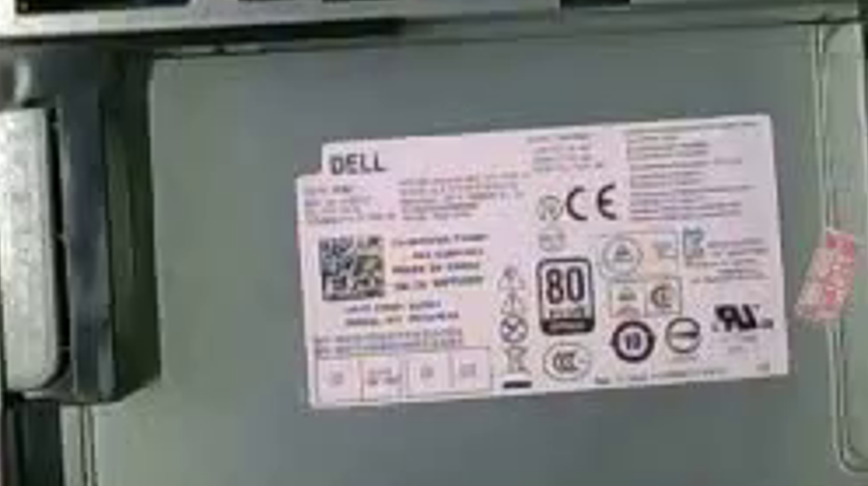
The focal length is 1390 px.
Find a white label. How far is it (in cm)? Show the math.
Pixel: (561, 256)
Opposite edges: (304, 278), (779, 244)
Size in the image = √((779 - 304)² + (278 - 244)²) = 476 px
Actual size ≈ 7.7 cm
Depth = focal length · actual size / size in the image = 1390 · 7.7 / 476 = 22.5 cm
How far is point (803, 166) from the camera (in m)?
0.23
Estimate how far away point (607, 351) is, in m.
0.22
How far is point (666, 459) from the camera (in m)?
0.22
